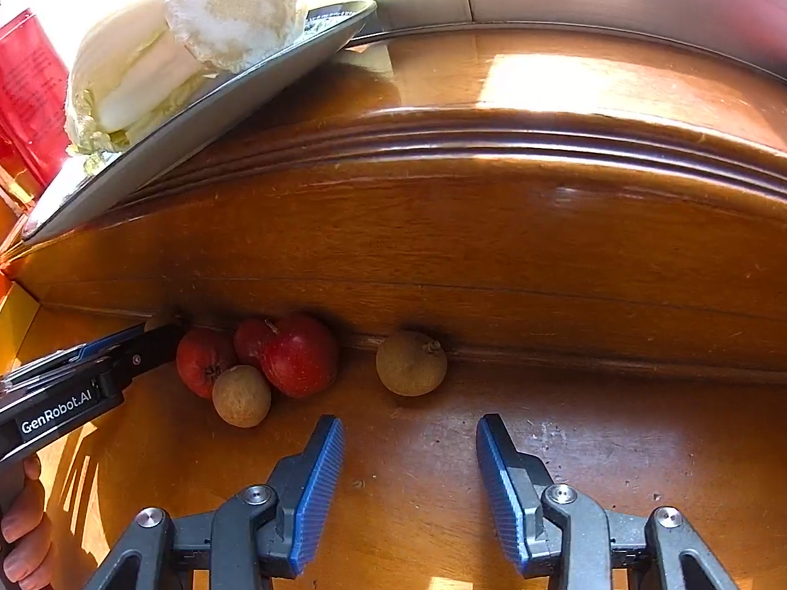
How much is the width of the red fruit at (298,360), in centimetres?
Approximately 3.1 centimetres.
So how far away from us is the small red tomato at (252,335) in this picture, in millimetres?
Approximately 153 millimetres.
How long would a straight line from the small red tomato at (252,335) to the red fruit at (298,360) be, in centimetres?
Approximately 3.4 centimetres.
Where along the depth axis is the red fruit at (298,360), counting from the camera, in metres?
Approximately 0.136 metres.
